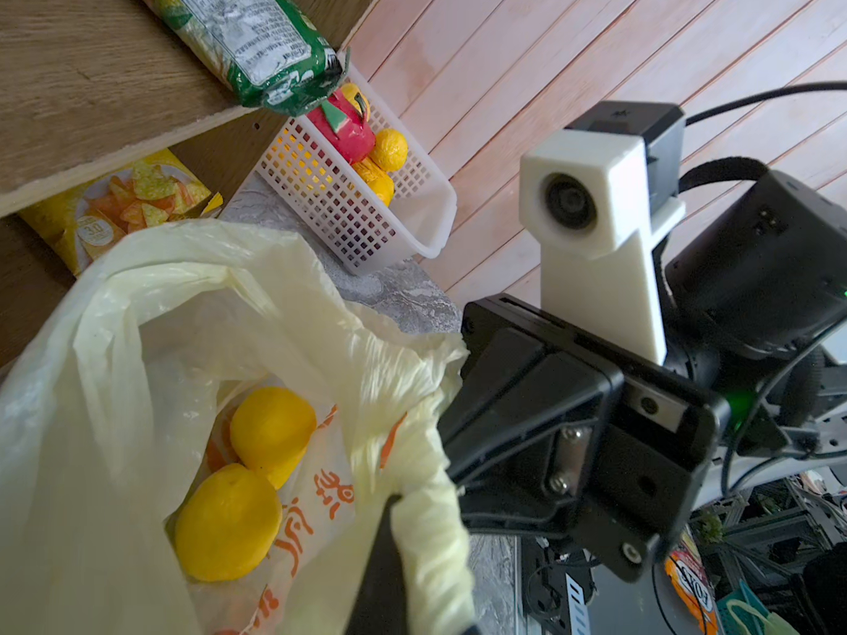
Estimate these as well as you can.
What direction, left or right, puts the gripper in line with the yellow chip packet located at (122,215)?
left

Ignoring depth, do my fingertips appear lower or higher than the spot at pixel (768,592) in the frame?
higher

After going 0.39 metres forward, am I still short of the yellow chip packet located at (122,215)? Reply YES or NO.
NO

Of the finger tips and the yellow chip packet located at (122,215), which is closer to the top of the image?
the yellow chip packet located at (122,215)

